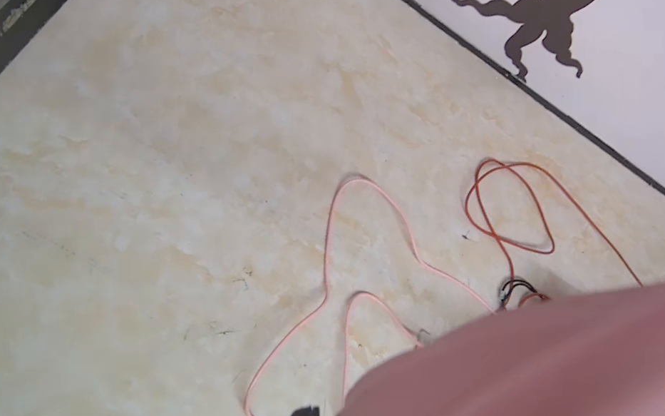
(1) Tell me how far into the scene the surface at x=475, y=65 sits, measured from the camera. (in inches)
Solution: 29.3 inches
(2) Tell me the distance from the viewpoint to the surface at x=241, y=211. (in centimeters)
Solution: 50.8 centimeters
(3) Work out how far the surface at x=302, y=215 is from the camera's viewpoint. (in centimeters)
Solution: 53.8 centimeters
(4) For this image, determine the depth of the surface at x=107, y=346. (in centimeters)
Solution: 42.1 centimeters
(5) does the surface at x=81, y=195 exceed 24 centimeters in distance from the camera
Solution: Yes
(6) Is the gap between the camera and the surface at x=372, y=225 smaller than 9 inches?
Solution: No
